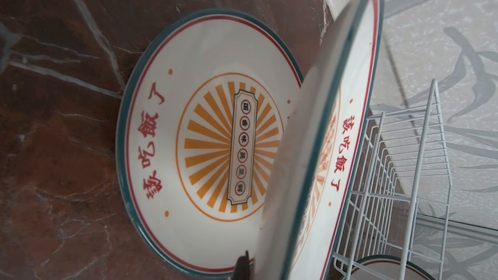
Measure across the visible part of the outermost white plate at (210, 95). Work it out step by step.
True span ≈ 17.2 cm
Opposite edges: (165, 260), (234, 11)
Span in the image = sqrt((234 - 165)^2 + (260 - 11)^2) = 258 px
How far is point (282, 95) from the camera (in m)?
0.232
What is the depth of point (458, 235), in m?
0.788
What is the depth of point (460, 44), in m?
0.335
